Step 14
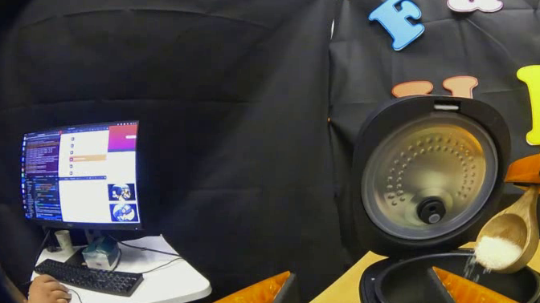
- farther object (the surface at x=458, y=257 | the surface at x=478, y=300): the surface at x=458, y=257
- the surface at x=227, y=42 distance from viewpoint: 33.9 in
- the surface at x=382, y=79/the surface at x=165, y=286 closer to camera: the surface at x=165, y=286
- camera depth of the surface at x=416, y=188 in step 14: 11.1 in
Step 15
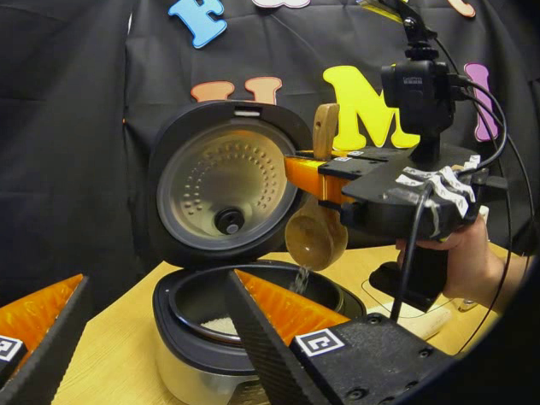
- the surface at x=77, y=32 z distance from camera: 23.1 in
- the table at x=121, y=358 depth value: 11.0 in
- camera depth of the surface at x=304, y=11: 28.0 in
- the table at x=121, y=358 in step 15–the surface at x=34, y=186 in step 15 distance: 27.0 in
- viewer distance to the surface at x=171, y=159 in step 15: 10.6 in
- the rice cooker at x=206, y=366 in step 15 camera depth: 7.7 in
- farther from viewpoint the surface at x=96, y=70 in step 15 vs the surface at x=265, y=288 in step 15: the surface at x=96, y=70 in step 15
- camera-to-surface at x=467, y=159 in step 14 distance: 9.7 in
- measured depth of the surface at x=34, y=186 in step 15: 23.4 in
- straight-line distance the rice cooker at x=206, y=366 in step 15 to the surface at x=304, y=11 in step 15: 40.4 in
